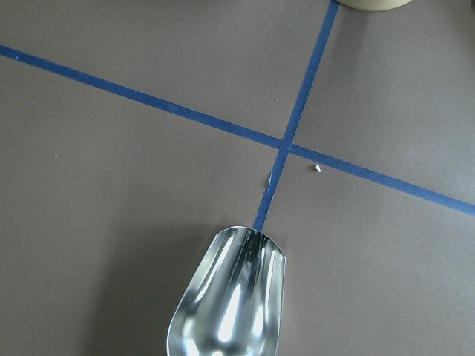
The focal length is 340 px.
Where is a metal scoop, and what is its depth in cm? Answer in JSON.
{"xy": [226, 315], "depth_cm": 31.1}
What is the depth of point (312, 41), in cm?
35.0
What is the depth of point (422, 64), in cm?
35.0
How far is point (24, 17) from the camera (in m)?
0.348
